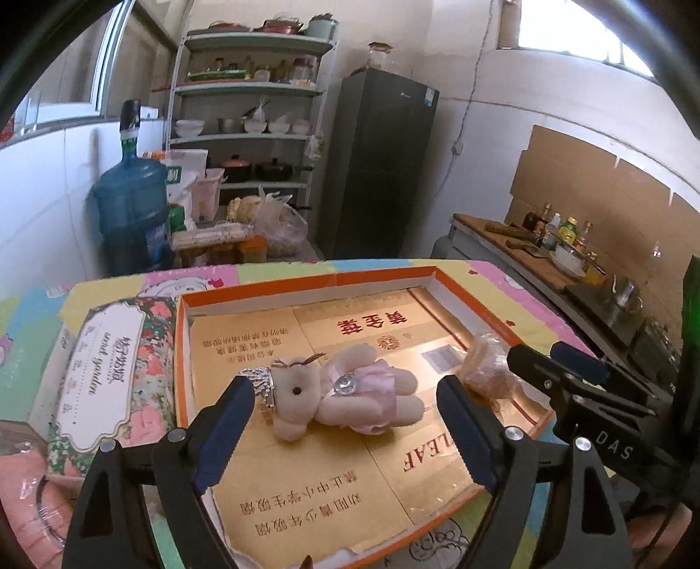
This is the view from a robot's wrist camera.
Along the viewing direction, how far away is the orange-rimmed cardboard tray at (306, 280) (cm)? 26.0 cm
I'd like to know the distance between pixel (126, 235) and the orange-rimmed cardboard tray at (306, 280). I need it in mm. 737 mm
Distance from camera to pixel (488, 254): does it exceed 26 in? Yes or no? Yes
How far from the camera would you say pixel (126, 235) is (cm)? 59.1 cm
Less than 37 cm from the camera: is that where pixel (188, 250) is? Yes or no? No
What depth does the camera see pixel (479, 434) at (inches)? 2.8 in
